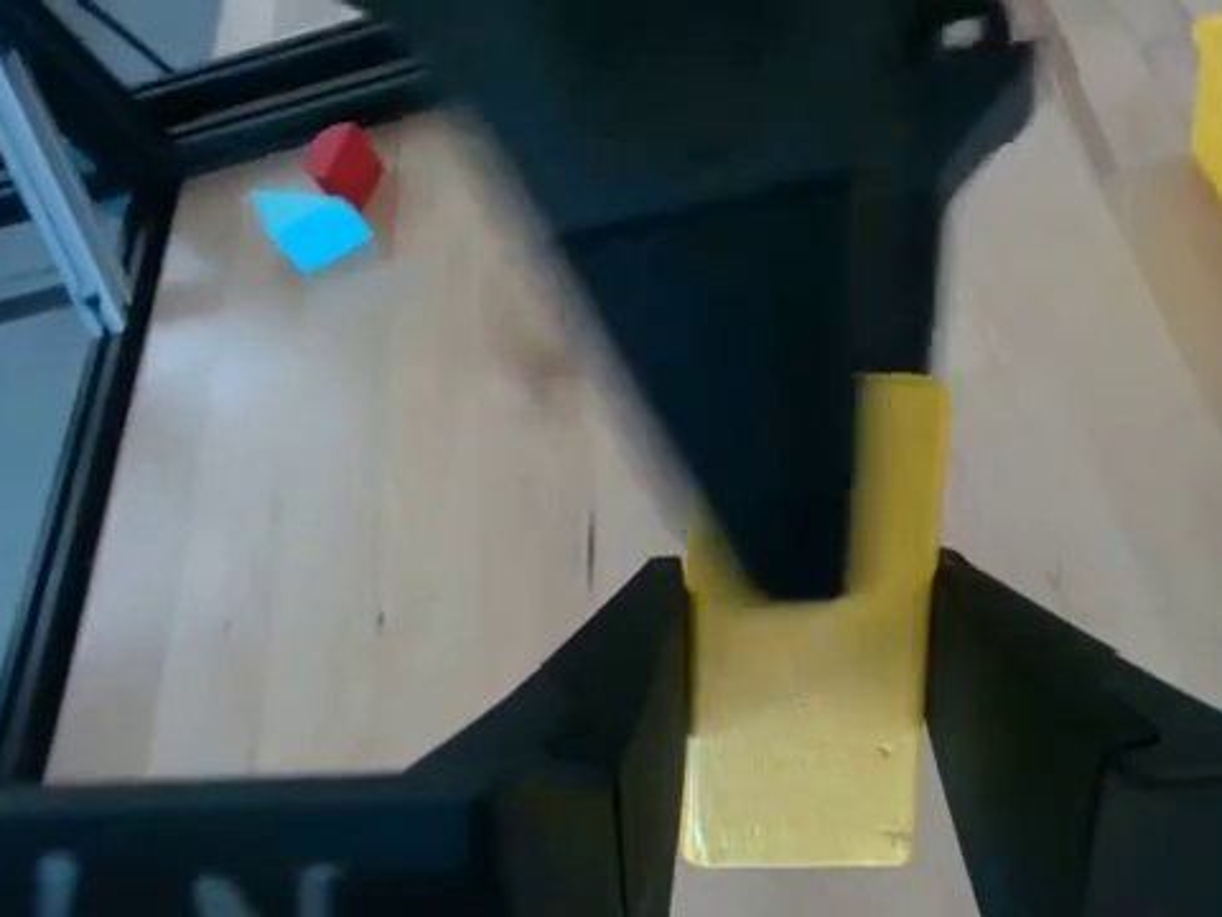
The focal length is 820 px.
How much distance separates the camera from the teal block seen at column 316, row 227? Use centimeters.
40.5 cm
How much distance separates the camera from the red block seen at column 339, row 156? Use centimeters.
41.3 cm
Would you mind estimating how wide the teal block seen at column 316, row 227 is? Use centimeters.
3.9 cm
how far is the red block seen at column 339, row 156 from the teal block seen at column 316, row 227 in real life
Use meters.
0.040 m
